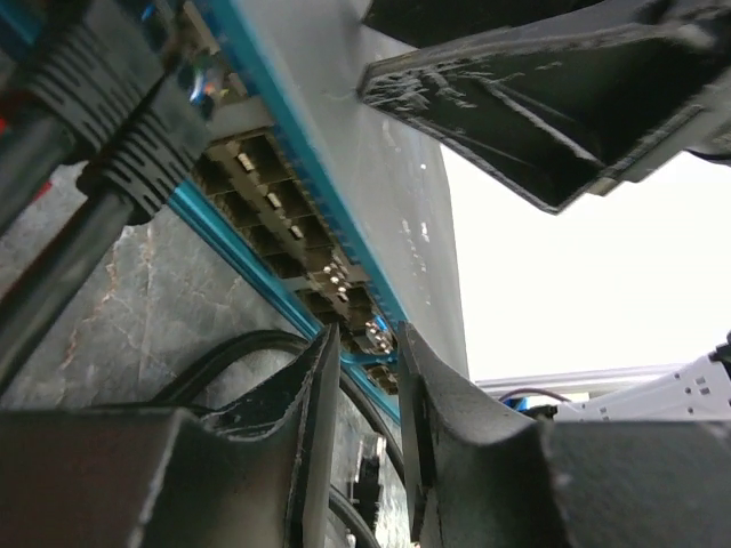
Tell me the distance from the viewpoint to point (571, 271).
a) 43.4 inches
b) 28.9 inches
b) 28.9 inches

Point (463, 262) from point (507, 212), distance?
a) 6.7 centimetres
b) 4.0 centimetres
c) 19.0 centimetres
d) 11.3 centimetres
d) 11.3 centimetres

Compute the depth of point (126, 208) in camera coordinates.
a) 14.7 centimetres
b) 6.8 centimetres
b) 6.8 centimetres

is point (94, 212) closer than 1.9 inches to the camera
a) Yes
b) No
b) No

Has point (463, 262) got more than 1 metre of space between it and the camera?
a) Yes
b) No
b) No

